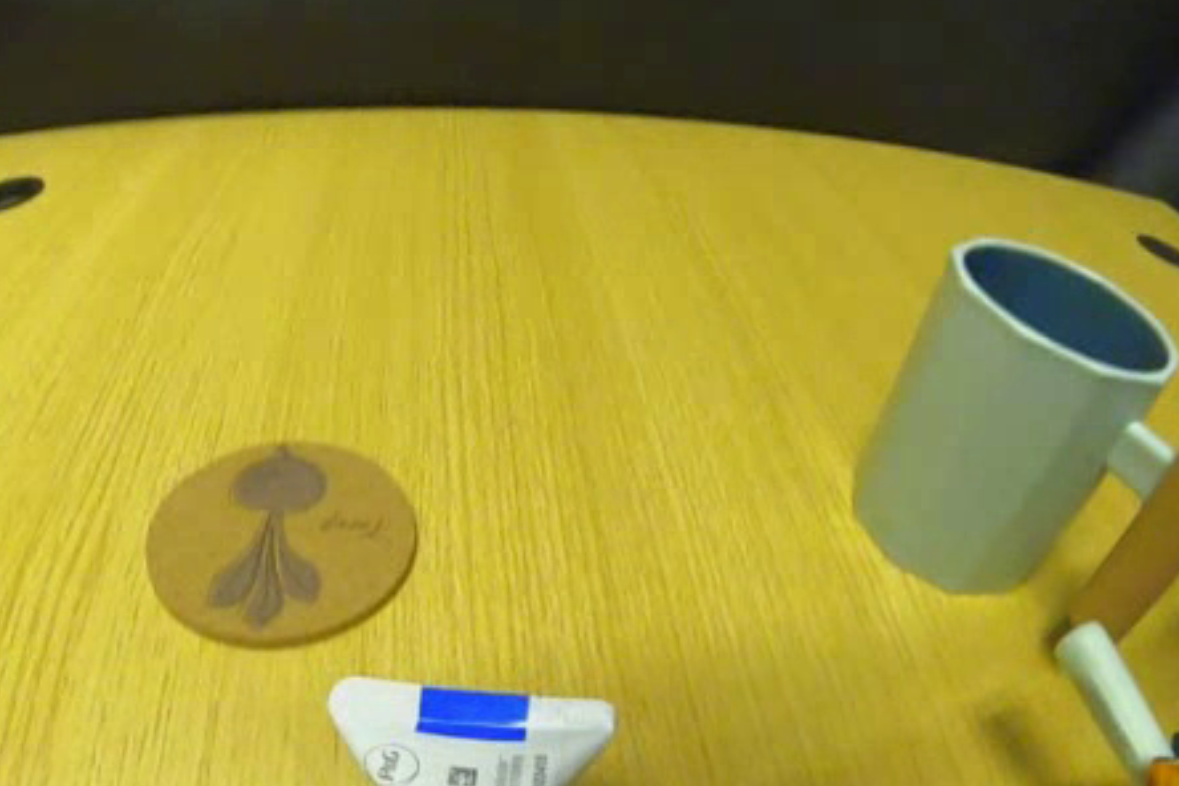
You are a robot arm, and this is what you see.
Can I get the width of the coaster? 84 mm
Estimate how far from the lens the cup is. 201 mm
How much distance separates the camera from the coaster? 250 mm
